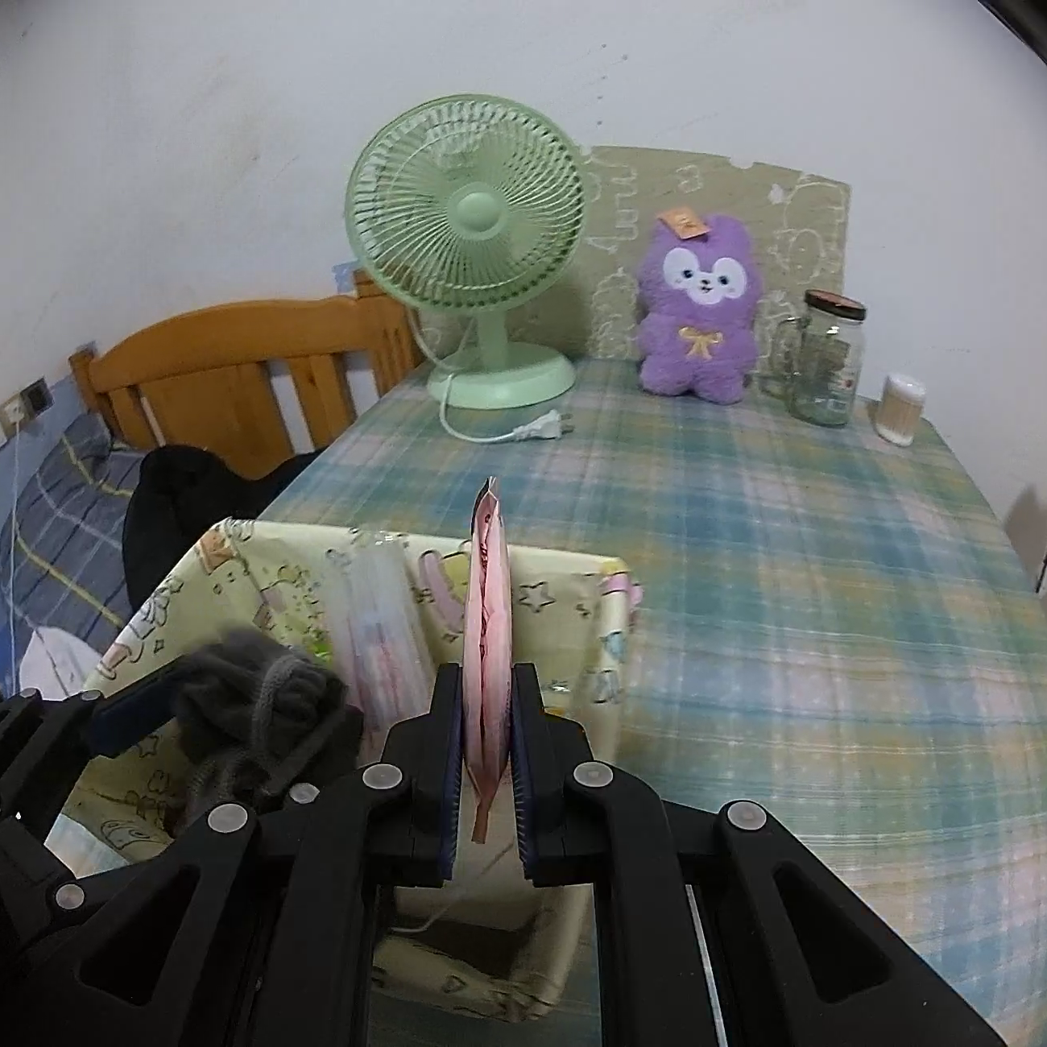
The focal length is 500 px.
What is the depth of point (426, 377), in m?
0.589
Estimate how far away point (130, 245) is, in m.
0.635
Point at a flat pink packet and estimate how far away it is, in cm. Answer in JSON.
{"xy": [487, 596], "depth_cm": 11.7}
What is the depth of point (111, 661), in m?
0.161
